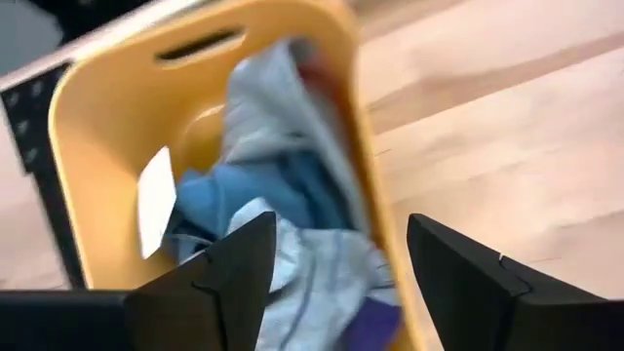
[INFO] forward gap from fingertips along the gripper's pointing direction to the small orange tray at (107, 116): 0.078 metres
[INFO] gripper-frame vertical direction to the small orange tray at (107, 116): up
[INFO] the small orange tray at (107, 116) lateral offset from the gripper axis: 0.125 metres to the left
